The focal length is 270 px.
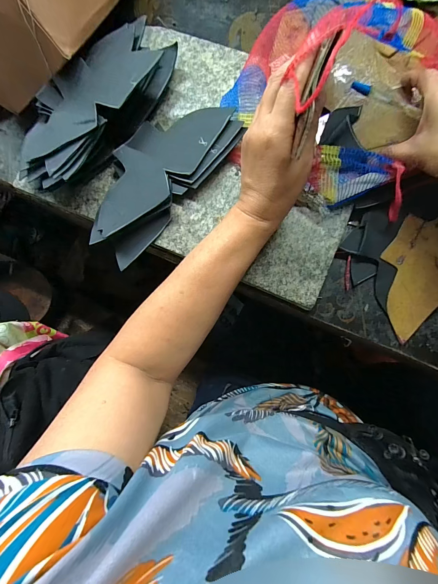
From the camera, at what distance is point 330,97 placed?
31.4cm

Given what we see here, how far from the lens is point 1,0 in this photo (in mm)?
259

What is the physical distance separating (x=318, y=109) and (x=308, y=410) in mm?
356

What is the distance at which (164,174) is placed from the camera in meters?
0.315

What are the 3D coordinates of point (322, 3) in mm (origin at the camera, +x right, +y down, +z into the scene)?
(121, -339, 322)

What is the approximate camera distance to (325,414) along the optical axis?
38.2 centimetres

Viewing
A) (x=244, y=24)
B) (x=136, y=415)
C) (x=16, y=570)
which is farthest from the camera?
(x=244, y=24)

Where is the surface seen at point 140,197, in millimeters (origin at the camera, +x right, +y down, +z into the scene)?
(-90, -109, 314)

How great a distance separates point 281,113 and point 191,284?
0.554ft

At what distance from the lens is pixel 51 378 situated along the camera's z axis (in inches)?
17.80

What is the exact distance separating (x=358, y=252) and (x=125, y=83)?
31.9 cm

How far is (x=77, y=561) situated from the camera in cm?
13.8

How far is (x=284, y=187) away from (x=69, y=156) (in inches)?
9.18

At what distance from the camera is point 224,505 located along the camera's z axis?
0.687 ft

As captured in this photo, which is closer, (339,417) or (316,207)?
(316,207)

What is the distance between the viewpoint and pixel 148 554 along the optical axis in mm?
162

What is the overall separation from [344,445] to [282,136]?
33.4 centimetres

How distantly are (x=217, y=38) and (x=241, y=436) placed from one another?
0.505 m

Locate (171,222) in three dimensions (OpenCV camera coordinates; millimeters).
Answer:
(-58, -83, 329)

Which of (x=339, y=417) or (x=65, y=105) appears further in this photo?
(x=339, y=417)

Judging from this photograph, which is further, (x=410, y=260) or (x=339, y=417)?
(x=339, y=417)

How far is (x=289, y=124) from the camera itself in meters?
0.223

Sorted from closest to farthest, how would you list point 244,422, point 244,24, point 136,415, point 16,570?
point 16,570 < point 136,415 < point 244,422 < point 244,24
